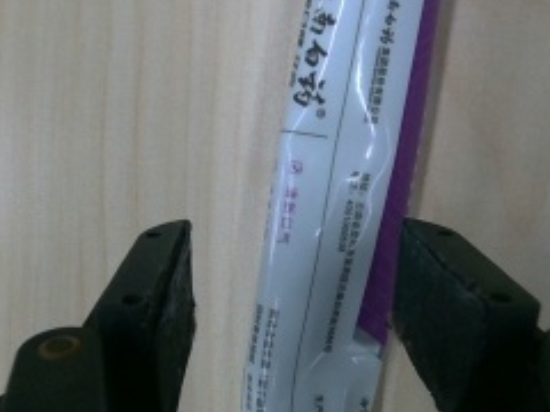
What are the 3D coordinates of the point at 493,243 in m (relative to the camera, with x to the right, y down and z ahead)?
(0.059, 0.010, 0.135)

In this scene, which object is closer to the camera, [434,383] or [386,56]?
[434,383]

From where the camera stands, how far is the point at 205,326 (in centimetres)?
15.9

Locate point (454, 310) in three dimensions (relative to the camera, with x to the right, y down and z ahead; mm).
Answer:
(28, 16, 78)

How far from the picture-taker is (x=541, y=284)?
0.133m

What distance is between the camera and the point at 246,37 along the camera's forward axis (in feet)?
0.491

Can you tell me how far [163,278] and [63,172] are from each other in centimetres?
10.6

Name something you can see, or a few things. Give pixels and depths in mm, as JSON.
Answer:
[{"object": "tube", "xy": [344, 177], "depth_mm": 118}]

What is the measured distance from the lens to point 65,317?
173 mm

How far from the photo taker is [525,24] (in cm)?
13.0

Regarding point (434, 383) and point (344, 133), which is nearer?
point (434, 383)

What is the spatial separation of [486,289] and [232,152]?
9.5 centimetres

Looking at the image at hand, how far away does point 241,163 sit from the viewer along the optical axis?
6.00 inches

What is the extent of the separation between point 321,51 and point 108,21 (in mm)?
83

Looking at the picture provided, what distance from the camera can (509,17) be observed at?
0.131 metres

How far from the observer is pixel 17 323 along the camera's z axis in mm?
179

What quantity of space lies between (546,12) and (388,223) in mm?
67

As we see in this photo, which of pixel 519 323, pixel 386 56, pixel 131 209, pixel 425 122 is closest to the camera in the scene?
pixel 519 323
